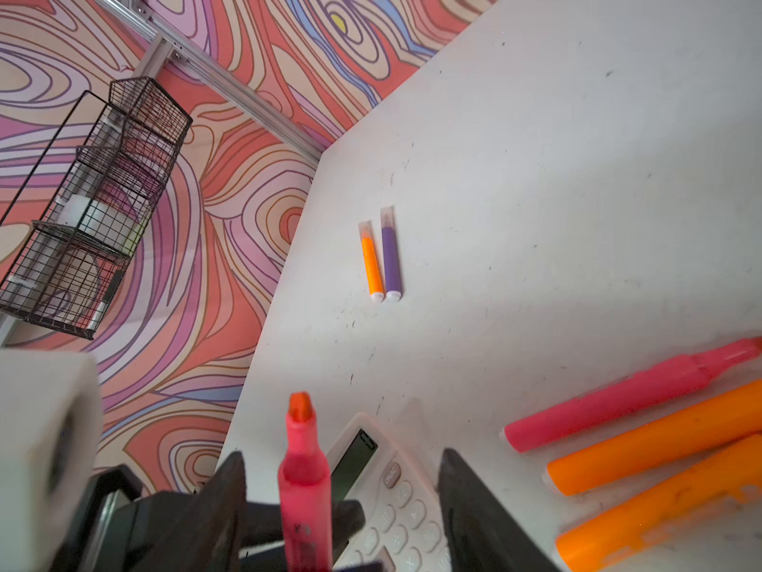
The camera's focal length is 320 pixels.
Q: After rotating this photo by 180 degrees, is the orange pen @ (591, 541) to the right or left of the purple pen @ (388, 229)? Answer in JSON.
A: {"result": "left"}
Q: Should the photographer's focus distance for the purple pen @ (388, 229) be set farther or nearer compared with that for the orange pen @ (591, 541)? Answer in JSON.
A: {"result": "farther"}
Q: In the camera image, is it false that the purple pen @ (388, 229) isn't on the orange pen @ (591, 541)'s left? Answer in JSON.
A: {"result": "yes"}
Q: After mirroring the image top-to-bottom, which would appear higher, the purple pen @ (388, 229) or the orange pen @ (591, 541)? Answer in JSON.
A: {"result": "the orange pen"}
